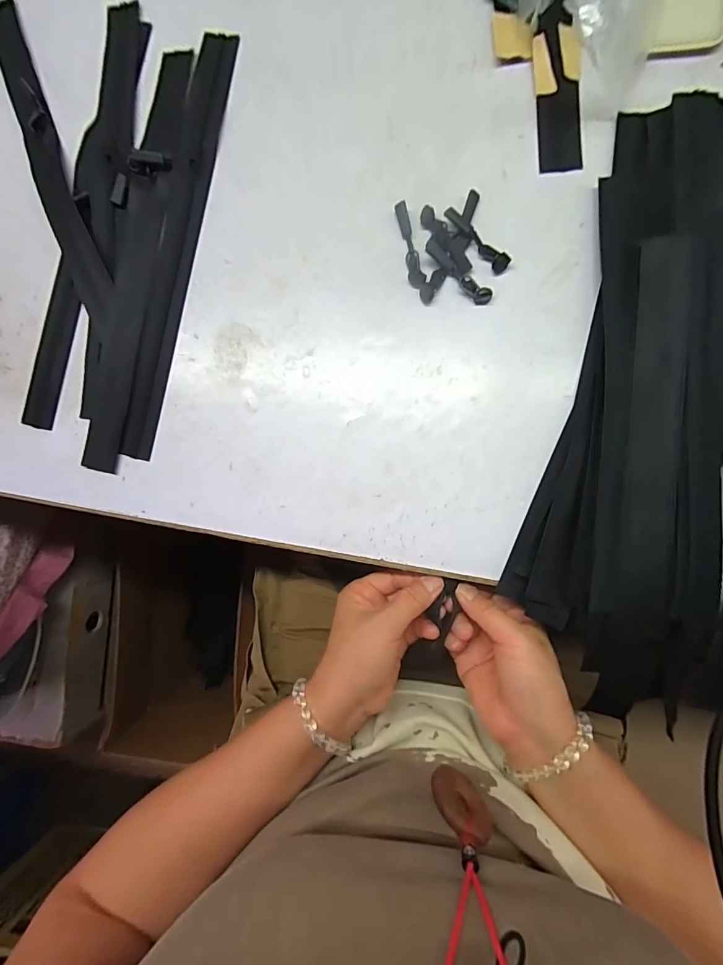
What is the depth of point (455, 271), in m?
0.30
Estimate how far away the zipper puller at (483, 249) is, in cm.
30.1
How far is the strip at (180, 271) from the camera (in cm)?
33.5
